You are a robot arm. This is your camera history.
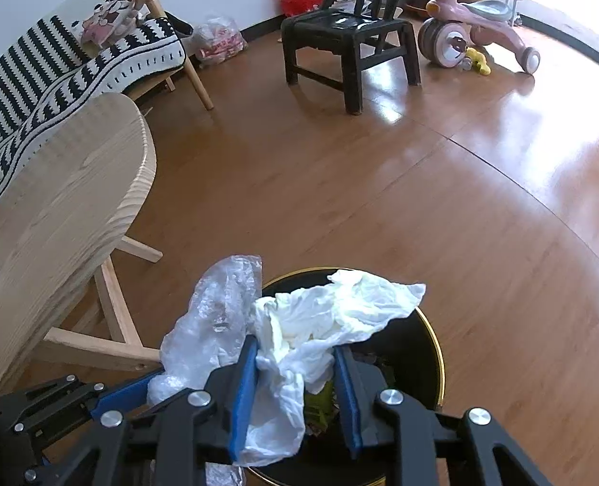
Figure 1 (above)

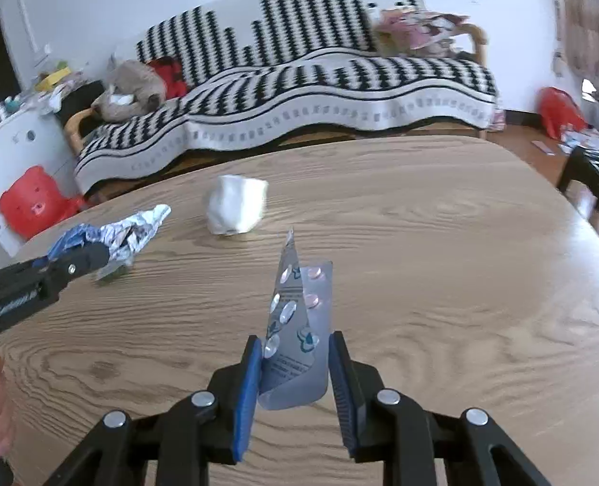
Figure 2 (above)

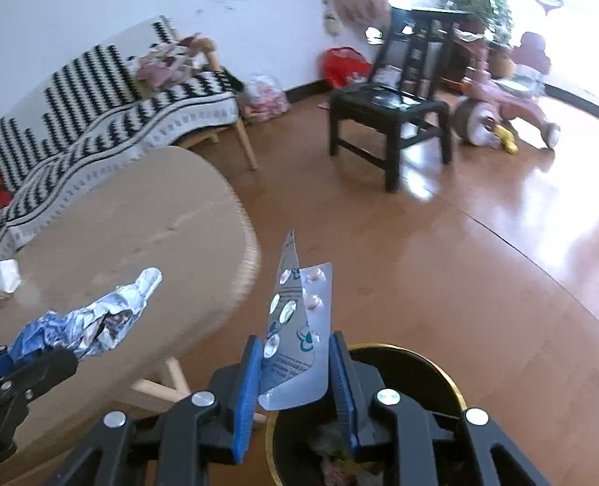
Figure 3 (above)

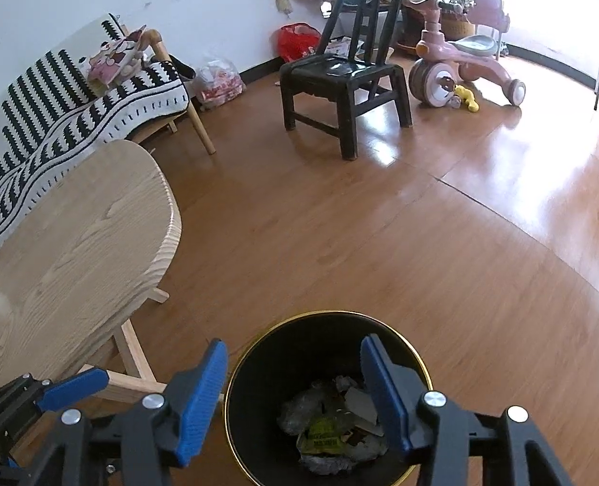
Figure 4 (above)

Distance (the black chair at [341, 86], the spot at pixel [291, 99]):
0.363 m.
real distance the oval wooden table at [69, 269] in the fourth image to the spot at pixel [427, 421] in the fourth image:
0.350 m.
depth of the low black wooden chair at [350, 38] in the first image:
0.696 m.
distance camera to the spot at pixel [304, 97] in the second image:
0.829 m.
